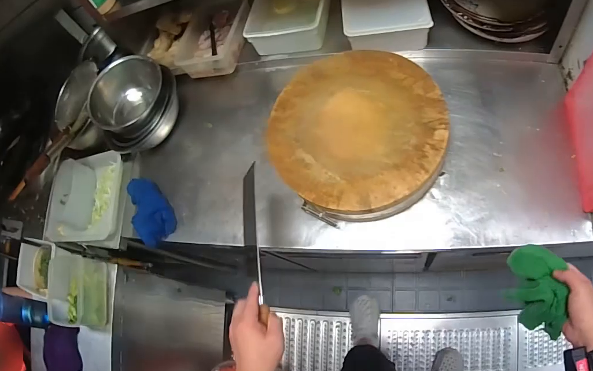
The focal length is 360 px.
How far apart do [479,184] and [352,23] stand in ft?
1.52

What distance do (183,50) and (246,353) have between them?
84.3 centimetres

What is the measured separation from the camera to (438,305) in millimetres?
1266

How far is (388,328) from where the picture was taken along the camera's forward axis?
131.7 cm

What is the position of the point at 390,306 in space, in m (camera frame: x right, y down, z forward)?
(0.369, 0.496, 1.353)

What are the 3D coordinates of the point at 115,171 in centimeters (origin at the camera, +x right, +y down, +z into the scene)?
(-53.5, -3.8, 94.7)

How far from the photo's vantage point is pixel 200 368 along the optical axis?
1.17 metres

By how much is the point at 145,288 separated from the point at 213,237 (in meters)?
0.39

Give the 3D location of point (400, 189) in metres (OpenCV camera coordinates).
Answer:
(0.184, 0.008, 0.617)

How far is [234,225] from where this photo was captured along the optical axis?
0.82 meters

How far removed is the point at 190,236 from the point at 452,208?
2.005 feet

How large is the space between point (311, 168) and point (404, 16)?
405 millimetres

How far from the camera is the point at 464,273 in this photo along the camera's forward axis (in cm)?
124.3

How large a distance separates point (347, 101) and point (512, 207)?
40.9 cm

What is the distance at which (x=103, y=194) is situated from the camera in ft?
3.20

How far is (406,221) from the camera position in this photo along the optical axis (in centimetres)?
70.6

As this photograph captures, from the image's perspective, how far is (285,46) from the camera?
34.57 inches

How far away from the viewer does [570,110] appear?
62.2 centimetres
